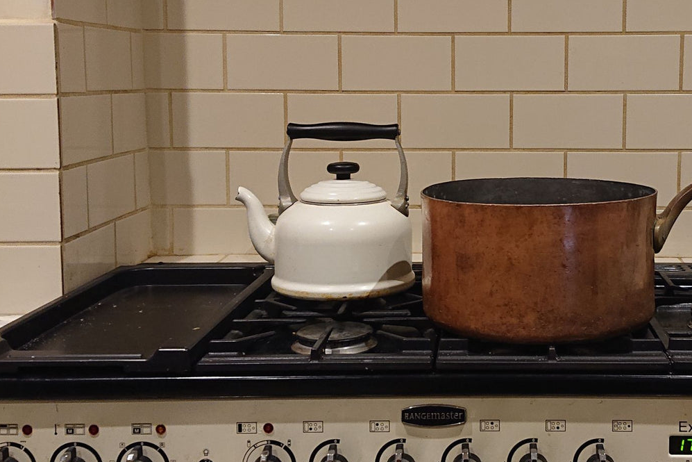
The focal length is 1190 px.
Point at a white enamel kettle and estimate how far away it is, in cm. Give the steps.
Pixel: (334, 226)
Edge pixels: (332, 121), (336, 298)
Apparent size = √((336 - 332)² + (298 - 121)²) = 177 px
Actual size ≈ 23.6 cm
Depth = focal length · actual size / apparent size = 1190 · 23.6 / 177 = 158.7 cm
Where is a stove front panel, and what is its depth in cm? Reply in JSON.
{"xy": [434, 453], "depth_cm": 139.5}
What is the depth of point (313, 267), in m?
1.571
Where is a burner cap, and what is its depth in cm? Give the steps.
Pixel: (333, 337)
Edge pixels: (296, 338), (373, 337)
Apparent size = √((373 - 296)² + (338 - 337)²) = 77 px
Actual size ≈ 9.7 cm
Depth = focal length · actual size / apparent size = 1190 · 9.7 / 77 = 149.9 cm
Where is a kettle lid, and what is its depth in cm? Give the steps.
Pixel: (342, 187)
Edge pixels: (301, 192), (384, 190)
Apparent size = √((384 - 301)² + (192 - 190)²) = 83 px
Actual size ≈ 11.2 cm
Depth = focal length · actual size / apparent size = 1190 · 11.2 / 83 = 160.6 cm
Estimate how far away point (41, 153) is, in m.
1.607
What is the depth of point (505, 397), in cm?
138.6
